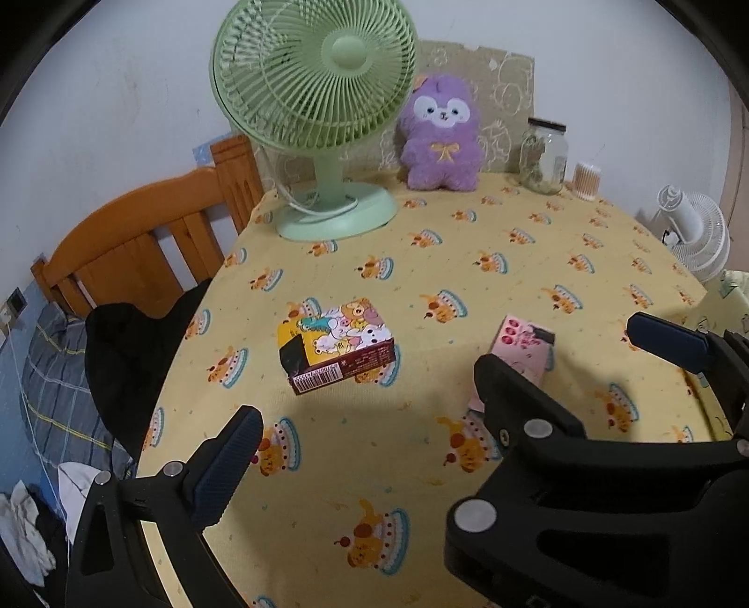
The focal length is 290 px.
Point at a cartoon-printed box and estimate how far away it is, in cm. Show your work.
Position in the image: (336, 345)
Edges: (281, 361), (386, 326)
Span in the image = sqrt((386 - 281)**2 + (361 - 326)**2) = 111 px
Real span ~ 7.4 cm
Distance = focal length * real span / span in the image = 290 * 7.4 / 111 = 19.3 cm
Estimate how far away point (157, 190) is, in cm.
42.2
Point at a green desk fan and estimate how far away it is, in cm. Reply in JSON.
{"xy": [323, 93], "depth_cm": 18.5}
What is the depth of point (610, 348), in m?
0.18
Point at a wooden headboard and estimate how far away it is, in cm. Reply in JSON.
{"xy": [136, 271], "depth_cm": 54.1}
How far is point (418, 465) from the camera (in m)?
0.15
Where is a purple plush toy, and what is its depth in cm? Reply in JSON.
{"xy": [438, 121], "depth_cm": 36.3}
